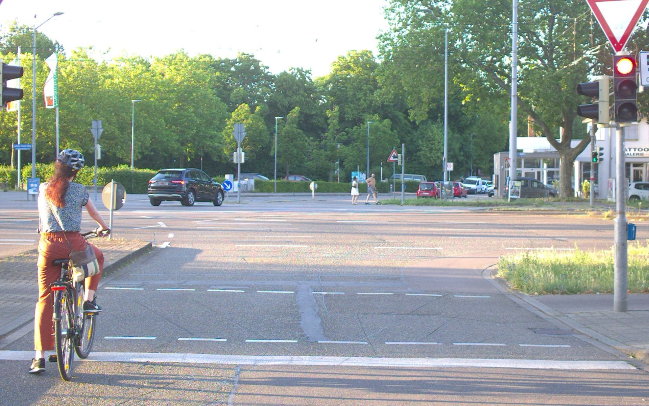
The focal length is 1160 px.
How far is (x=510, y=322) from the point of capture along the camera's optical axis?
1365cm

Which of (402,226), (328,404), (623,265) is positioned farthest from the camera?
(402,226)

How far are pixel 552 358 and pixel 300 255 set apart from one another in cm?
1245

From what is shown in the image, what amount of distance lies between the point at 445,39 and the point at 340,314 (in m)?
54.6

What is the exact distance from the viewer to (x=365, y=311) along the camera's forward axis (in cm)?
1428

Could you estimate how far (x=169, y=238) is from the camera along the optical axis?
27026 millimetres

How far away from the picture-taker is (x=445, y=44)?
6660cm

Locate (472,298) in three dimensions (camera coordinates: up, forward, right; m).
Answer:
(-1.37, 16.07, 2.09)

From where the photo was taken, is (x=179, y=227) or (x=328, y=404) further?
(x=179, y=227)

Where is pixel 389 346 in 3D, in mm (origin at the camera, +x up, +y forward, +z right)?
(-1433, 11347, 663)

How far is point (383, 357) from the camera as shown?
10.6 meters

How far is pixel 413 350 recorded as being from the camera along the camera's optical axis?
36.5ft

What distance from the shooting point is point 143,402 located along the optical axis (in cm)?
822

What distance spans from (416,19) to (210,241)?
44.2 meters

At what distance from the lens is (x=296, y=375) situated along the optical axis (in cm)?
947

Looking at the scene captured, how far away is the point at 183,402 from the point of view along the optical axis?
8208 millimetres

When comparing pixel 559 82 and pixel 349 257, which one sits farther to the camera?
pixel 559 82

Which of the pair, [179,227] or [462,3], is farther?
[462,3]

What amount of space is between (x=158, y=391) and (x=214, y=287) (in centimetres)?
774

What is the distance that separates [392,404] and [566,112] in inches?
2225

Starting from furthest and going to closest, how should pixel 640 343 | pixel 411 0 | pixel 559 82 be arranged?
pixel 411 0
pixel 559 82
pixel 640 343

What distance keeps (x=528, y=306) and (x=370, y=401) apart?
7.19 meters

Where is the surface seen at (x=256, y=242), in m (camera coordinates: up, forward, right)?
(-0.97, 26.22, -1.49)
